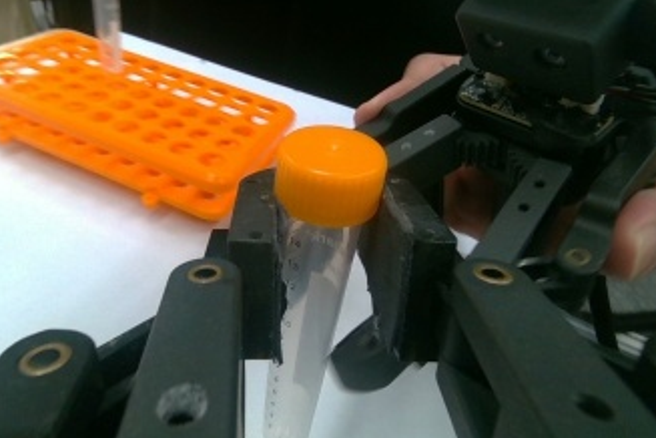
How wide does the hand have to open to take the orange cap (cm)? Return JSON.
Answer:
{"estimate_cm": 2.3}
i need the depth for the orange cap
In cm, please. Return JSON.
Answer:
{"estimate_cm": 8.8}
